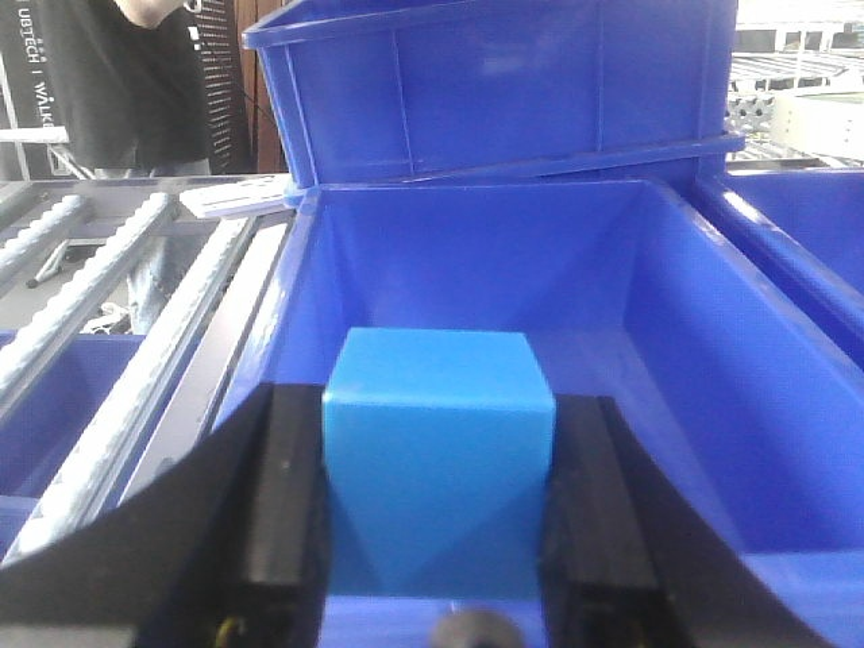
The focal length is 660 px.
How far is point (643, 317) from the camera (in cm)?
66.3
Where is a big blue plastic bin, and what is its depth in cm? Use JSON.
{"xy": [675, 351], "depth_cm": 58.7}
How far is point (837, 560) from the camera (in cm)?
27.2
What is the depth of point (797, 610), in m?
0.260
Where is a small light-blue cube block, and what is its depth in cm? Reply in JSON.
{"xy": [439, 447], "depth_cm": 9.9}
